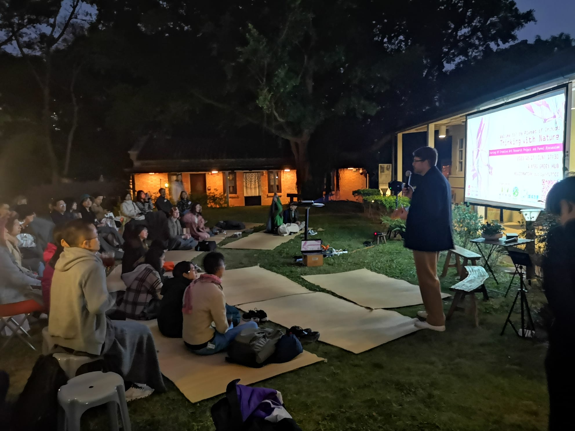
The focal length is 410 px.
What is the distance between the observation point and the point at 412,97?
19984 mm

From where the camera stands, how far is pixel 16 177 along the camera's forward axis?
21.8 metres

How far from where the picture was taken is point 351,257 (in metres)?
8.62

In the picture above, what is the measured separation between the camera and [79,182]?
2189cm

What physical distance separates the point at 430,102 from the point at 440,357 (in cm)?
1874

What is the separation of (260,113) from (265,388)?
53.7 ft

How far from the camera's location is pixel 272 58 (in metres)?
15.9

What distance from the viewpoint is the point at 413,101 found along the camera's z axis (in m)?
20.0

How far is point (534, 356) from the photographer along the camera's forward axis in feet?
12.8

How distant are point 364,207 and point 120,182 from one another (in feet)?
46.9

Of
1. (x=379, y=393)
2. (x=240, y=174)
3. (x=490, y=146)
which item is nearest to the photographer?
(x=379, y=393)

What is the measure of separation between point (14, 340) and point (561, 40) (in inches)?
905

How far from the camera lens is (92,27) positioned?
2230 centimetres

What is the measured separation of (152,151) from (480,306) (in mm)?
19986

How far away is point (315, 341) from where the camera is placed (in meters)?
4.42

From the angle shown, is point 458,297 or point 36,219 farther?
point 36,219

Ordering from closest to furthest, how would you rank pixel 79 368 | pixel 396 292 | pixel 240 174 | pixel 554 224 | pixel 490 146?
pixel 79 368
pixel 554 224
pixel 396 292
pixel 490 146
pixel 240 174

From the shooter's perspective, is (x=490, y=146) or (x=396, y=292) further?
(x=490, y=146)

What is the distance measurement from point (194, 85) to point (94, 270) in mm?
17043

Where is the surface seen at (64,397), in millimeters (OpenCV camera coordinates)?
(-1345, 1097, 2449)

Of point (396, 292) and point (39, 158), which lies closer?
point (396, 292)

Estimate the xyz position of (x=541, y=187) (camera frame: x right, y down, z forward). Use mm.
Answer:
(3919, -431, 6266)

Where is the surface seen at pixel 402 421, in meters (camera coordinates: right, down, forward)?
(0.84, 1.52, 2.99)
